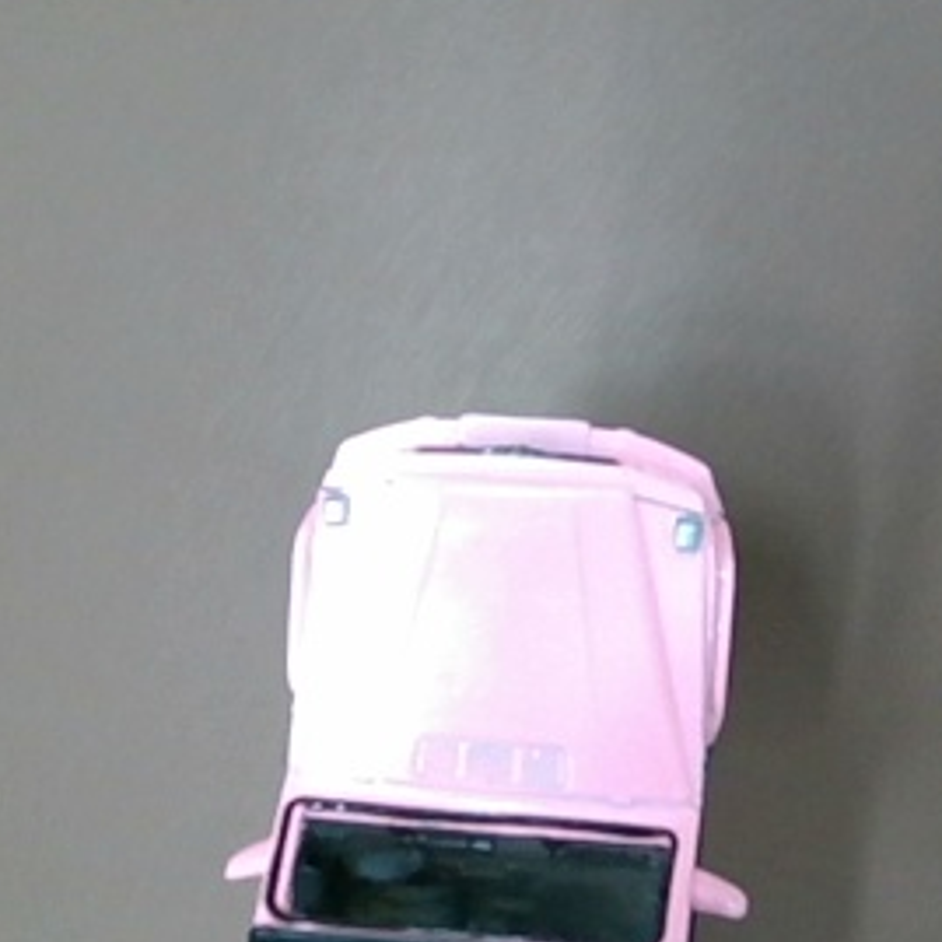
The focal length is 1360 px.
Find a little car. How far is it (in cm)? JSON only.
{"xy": [513, 586], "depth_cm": 14.9}
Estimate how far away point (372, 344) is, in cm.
24.7
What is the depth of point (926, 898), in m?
0.240
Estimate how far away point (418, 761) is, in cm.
14.7
